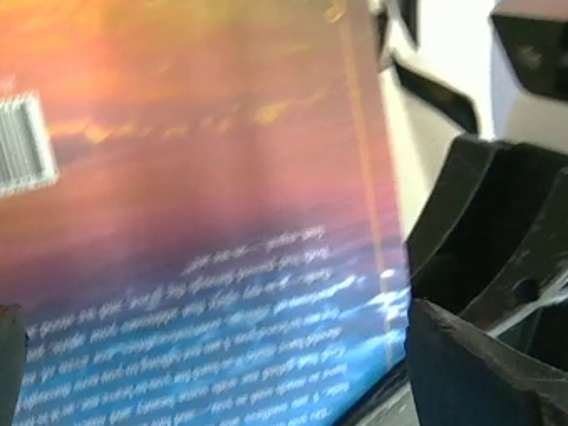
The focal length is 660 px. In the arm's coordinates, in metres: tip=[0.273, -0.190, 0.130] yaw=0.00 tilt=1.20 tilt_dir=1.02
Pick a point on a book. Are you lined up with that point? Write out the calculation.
Book: pixel (138, 155)
Spot straight below the gripper: (116, 314)
Offset right in the picture ≈ -0.001 m
Offset up in the picture ≈ 0.039 m
Picture right, in the arm's axes = (cos(yaw), sin(yaw)) = (cos(0.00), sin(0.00)) = (1.000, 0.000)
Picture up, in the arm's axes = (-sin(yaw), cos(yaw)) = (0.000, 1.000)
Move = offset right × picture right + offset up × picture up = -0.001 × (1.000, 0.000) + 0.039 × (0.000, 1.000) = (-0.001, 0.039) m
New position = tip + move = (0.273, -0.190) + (-0.001, 0.039) = (0.272, -0.151) m
Distance to move = √((-0.001)² + 0.039²) = 0.039 m
Lined up (within 0.02 m)? 0.039 ≥ 0.02, so no
